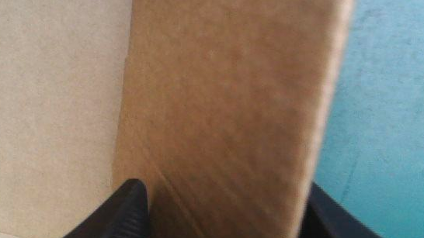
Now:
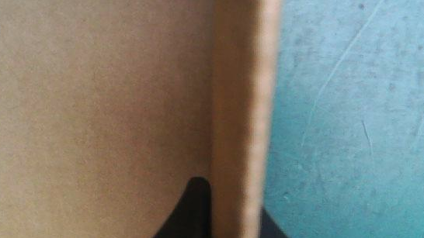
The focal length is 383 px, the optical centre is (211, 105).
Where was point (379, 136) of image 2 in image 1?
hidden
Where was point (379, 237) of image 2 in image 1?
hidden
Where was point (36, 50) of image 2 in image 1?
out of view
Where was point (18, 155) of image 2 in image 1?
out of view
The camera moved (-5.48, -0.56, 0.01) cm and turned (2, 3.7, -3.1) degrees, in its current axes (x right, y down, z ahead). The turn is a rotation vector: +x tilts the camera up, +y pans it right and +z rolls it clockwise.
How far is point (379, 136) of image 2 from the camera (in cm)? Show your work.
Same point in image 1: hidden, so can't triangulate
Depth ≈ 17.5 cm
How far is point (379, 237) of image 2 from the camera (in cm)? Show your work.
Same point in image 1: hidden, so can't triangulate
Depth ≈ 18.5 cm
